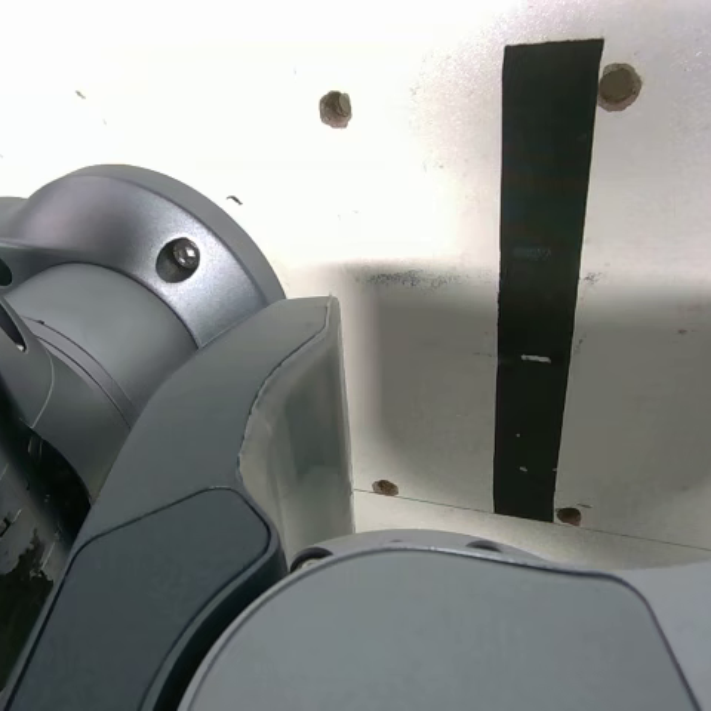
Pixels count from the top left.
How wide does the strip measure? (Unit: centimetres) Just the number.
2.0
What's the camera depth reading for the strip? (Unit: centimetres) Just the number.
15.2
